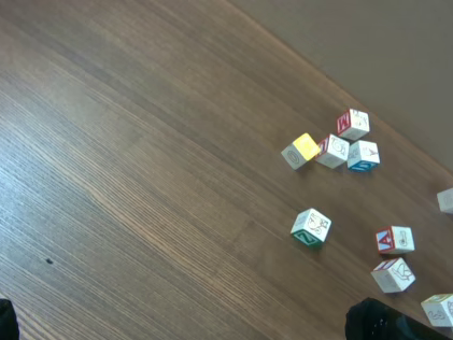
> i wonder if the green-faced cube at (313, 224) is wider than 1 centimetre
yes
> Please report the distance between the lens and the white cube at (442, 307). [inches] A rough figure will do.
It's 16 inches away.
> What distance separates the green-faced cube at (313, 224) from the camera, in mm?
Maybe 405 millimetres.
